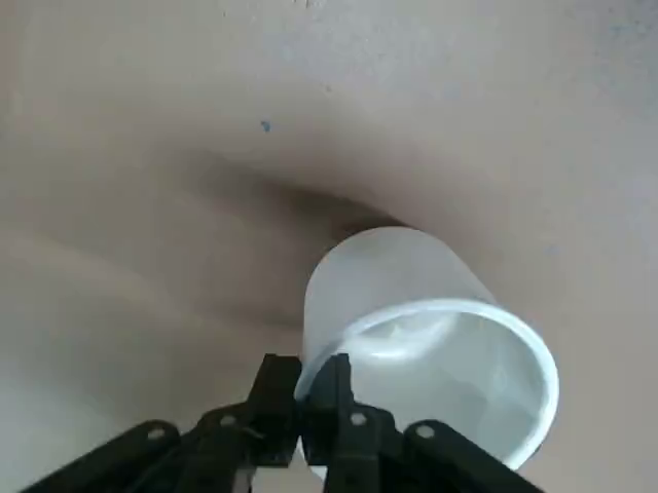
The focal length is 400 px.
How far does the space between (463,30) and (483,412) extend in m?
0.172

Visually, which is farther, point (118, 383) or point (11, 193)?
point (118, 383)

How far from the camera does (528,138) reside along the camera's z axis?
20.1 cm

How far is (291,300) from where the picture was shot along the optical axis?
0.782 ft

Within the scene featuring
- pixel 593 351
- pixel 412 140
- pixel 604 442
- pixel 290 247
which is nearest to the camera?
pixel 412 140

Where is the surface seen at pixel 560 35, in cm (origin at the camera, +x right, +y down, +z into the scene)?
(10.7, -10.1, 18.4)

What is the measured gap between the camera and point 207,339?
0.820ft

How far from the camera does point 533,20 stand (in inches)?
7.14

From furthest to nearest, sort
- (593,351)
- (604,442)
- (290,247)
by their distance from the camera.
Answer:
(604,442)
(593,351)
(290,247)

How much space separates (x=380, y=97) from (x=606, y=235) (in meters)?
0.148

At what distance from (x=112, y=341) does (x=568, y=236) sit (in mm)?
281

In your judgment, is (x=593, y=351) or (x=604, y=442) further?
(x=604, y=442)

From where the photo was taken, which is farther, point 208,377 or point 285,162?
point 208,377

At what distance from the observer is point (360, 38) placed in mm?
185

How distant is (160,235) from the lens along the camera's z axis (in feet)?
0.734

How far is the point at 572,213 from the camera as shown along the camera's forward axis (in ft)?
0.709

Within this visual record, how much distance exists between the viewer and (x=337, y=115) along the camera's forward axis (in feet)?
0.651

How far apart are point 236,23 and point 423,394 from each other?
198 mm

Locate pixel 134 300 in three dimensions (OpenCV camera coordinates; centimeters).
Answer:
(-12.0, 3.0, 24.0)

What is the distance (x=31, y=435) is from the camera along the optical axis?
0.283 meters

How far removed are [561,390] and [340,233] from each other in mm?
185

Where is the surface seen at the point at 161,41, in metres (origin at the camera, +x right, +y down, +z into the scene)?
(-0.081, -0.099, 0.187)

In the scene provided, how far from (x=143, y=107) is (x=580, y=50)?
0.213 meters
